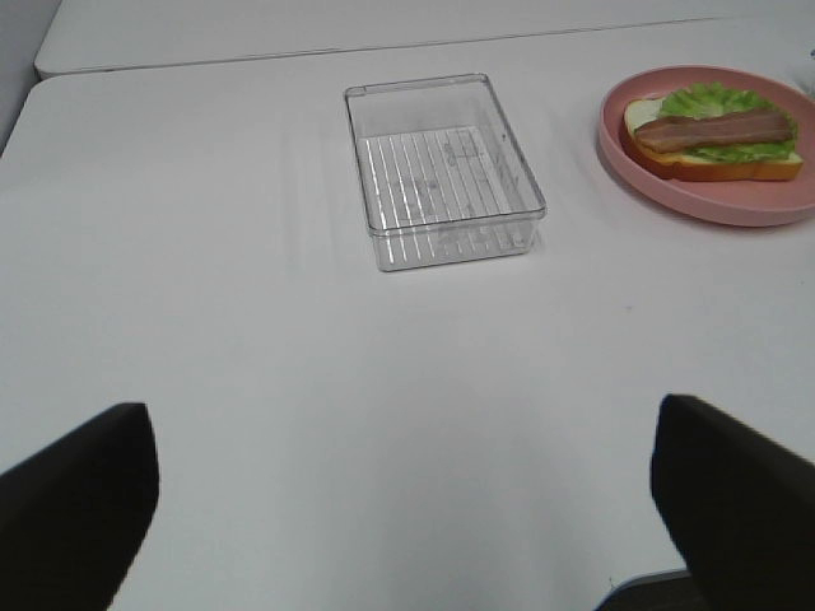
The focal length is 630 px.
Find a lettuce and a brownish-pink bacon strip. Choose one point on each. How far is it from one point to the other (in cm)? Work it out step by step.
Lettuce: pixel (703, 101), depth ≈ 58.2 cm
Brownish-pink bacon strip: pixel (669, 134), depth ≈ 54.1 cm
Offset across the image ≈ 6.3 cm
Depth offset = 58.2 − 54.1 = 4.1 cm
Straight-line distance = √(offset across the image² + depth offset²) = √(6.3² + 4.1²) = 7.5 cm
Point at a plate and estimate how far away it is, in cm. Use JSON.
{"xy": [736, 203], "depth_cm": 52.5}
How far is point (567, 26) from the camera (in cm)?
73.2
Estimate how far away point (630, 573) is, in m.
0.341
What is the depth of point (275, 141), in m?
0.595
